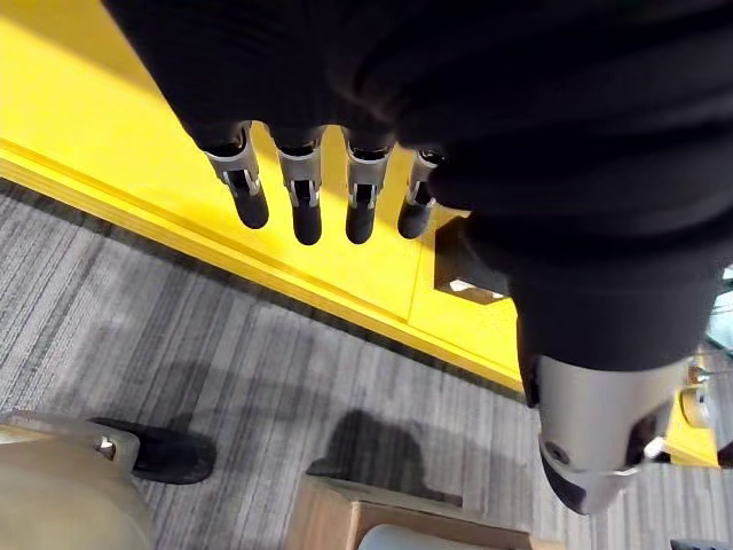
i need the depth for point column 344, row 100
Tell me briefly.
Approximately 7.6 centimetres.
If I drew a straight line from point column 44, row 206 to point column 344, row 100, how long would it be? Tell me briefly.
64.2 centimetres or so.
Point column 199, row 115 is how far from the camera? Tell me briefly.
Roughly 8.3 centimetres from the viewpoint.
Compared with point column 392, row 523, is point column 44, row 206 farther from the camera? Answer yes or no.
yes
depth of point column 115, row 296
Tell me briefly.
The depth is 52.1 centimetres.
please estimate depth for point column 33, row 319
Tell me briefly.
Around 47.2 centimetres.
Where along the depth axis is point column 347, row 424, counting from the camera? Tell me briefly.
62.8 centimetres from the camera.
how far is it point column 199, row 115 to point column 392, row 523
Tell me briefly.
Looks like 48.6 centimetres.
